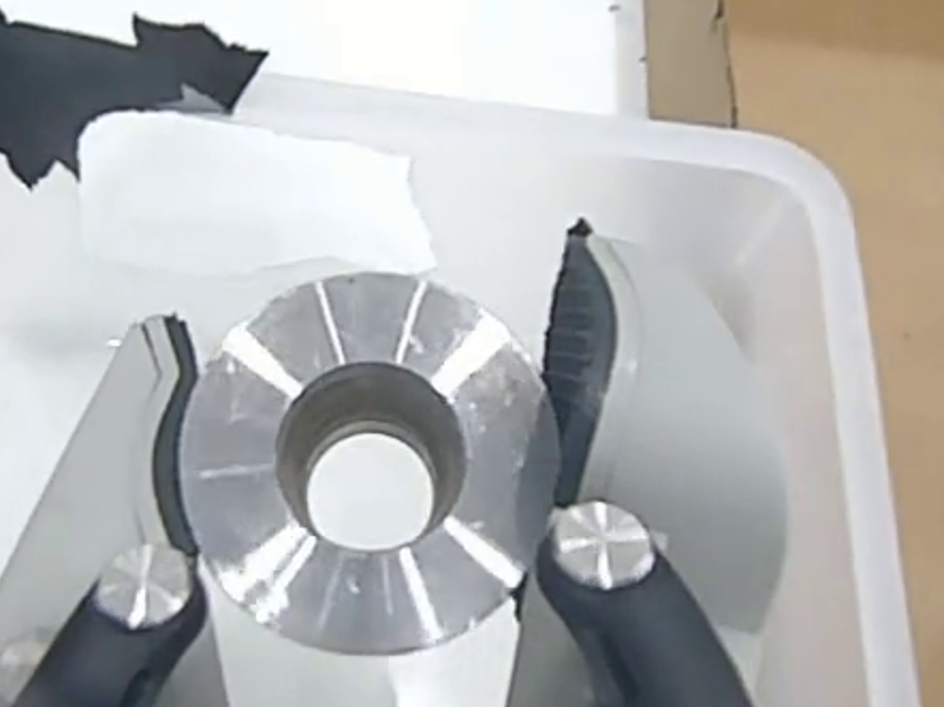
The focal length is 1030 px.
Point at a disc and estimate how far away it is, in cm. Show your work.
Pixel: (458, 391)
Endpoints: (369, 272), (369, 654)
Span in the image = 654 - 272 = 382 px
True span ~ 4.2 cm
Distance from the camera = focal length * true span / span in the image = 1030 * 4.2 / 382 = 11.3 cm
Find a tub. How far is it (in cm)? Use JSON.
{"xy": [528, 154], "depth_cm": 19.5}
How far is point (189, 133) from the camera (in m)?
0.20
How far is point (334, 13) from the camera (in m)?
0.33
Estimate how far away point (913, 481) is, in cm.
26.9
